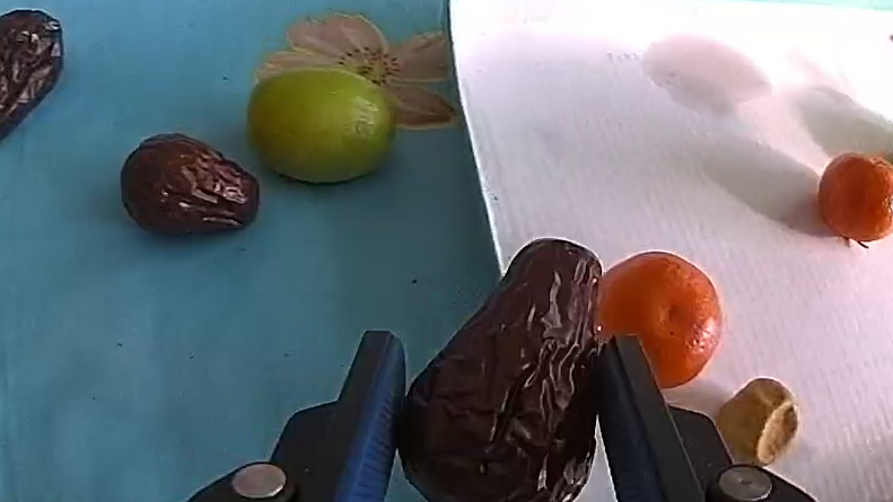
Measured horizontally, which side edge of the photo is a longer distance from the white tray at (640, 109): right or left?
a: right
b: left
b

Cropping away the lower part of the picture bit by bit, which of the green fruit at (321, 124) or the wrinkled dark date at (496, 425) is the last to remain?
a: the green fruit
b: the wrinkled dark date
a

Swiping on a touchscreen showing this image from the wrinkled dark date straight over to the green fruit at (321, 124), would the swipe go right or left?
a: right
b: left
b

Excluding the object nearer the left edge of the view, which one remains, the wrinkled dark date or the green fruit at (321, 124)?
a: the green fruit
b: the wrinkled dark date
b

